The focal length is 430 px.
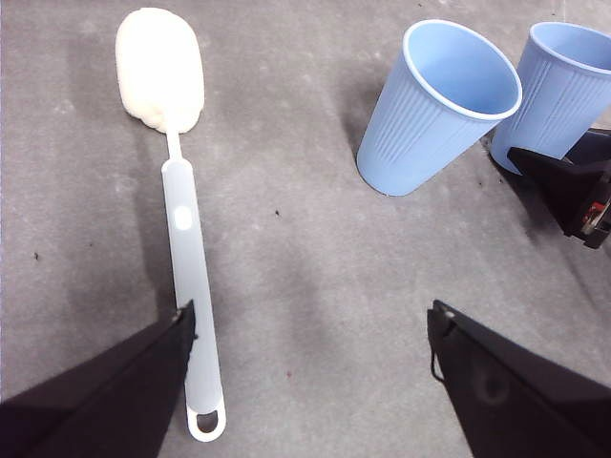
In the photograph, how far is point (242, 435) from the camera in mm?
233

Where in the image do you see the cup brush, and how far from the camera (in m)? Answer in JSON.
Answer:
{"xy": [182, 239], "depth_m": 0.255}

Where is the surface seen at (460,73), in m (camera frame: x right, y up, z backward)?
(0.103, 0.109, -0.304)

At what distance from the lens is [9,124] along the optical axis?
0.914 feet

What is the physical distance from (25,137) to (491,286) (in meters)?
0.34

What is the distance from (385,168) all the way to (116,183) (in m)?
0.18

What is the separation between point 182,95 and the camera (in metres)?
0.29

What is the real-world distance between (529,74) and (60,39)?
0.35m

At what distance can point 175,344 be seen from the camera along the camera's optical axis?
113mm

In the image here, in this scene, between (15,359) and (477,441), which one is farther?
(15,359)

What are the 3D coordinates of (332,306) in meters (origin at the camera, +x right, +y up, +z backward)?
(0.013, -0.051, -0.284)

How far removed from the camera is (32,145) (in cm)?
27.7

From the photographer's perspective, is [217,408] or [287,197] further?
[287,197]

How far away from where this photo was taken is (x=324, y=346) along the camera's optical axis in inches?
10.61

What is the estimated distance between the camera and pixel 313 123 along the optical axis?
1.181 feet

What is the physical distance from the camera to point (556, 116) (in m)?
0.33

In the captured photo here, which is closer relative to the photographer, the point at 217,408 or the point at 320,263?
the point at 217,408

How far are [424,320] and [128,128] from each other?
246 mm
